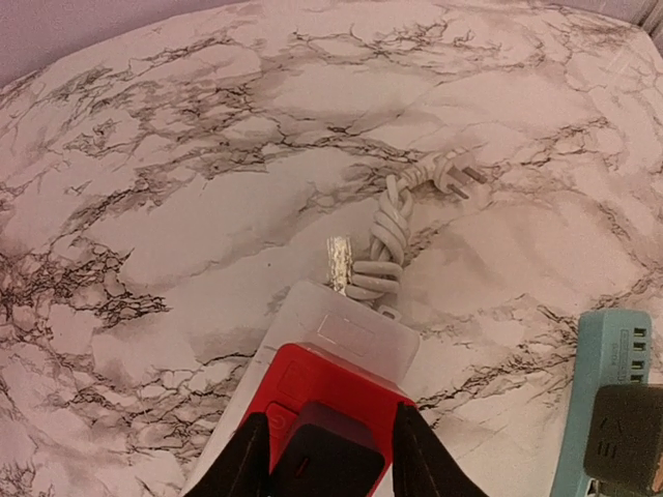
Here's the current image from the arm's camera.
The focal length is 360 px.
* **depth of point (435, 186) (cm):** 24.0
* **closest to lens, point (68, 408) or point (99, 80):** point (68, 408)
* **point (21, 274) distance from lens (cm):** 25.3
